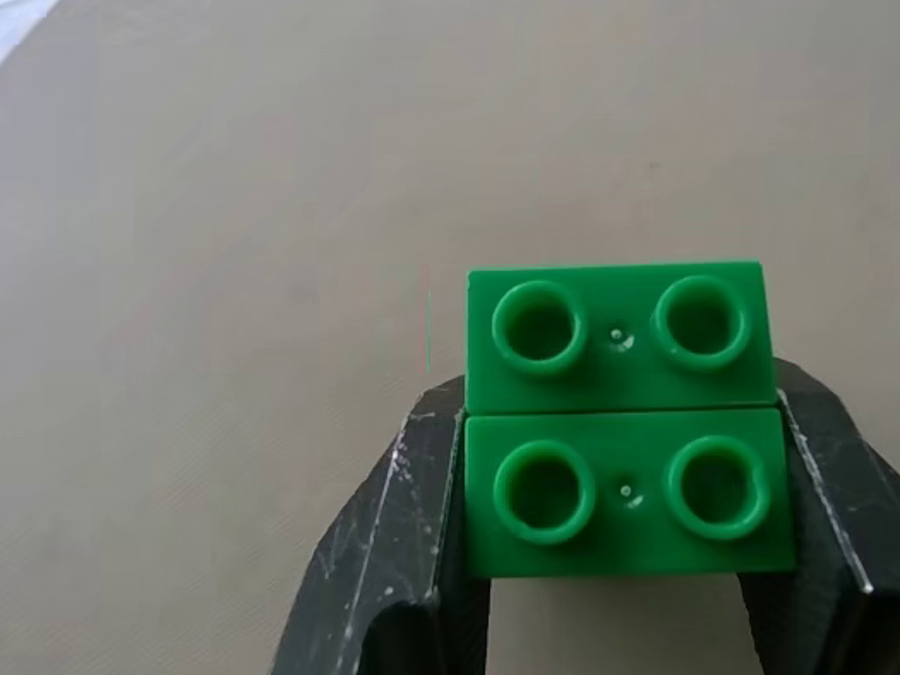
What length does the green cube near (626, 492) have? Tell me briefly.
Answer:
It comes to about 3.4 centimetres.
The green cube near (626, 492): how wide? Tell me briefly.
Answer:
Best guess: 1.7 centimetres.
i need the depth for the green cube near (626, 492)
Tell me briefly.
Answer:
It's roughly 7.2 centimetres from the lens.
